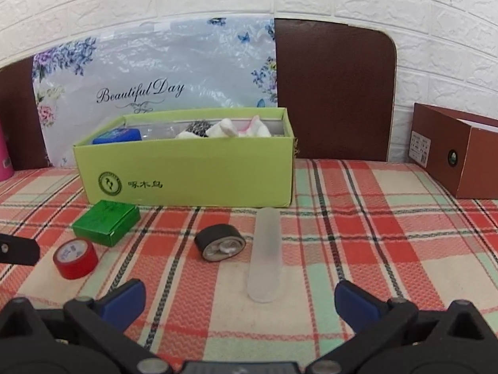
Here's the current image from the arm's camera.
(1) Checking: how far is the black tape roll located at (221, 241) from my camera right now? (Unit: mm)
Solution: 269 mm.
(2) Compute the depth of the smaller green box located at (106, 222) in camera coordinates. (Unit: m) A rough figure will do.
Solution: 0.30 m.
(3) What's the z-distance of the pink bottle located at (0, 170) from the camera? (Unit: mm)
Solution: 506 mm.
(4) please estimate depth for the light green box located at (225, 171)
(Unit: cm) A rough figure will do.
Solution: 33 cm.
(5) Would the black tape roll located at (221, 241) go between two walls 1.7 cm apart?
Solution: No.
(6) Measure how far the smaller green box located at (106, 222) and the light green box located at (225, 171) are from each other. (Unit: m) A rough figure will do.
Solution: 0.15 m.
